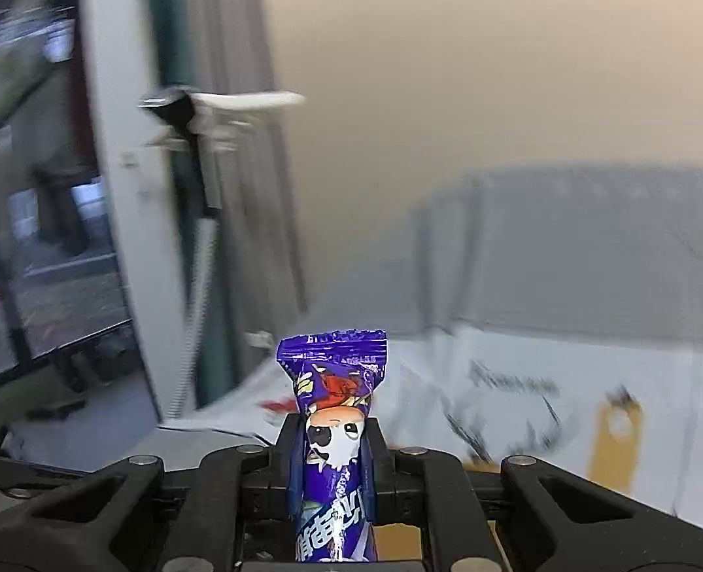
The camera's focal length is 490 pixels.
camera to the point at (429, 254) distance pls
In centimetres, please. Just the number.
=> 79.0
How far do you reckon the point at (482, 274) is from the purple snack bar wrapper at (334, 391) (centimetres)? Just the number.
=> 61.5
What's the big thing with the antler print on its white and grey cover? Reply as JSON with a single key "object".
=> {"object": "covered sofa"}
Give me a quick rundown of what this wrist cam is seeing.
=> A black gripper is holding up a shiny, colorful packaged snack with a cartoon face on it. Behind it is a blurry room with a sofa under a grey and white cover with a deer-antler print, next to a beige wall. On the left there's a pale-framed glass door or window, curtains and a pole-like stand with a white top piece.
The purple snack bar wrapper at (334, 391) — depth (centimetres)? Just the number.
=> 13.9
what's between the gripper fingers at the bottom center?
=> A purple snack wrapper with a cartoon face on it.
Tell me if the point at (356, 411) is farther away than the point at (482, 274).
=> no
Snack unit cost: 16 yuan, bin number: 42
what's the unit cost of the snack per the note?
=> 16 yuan
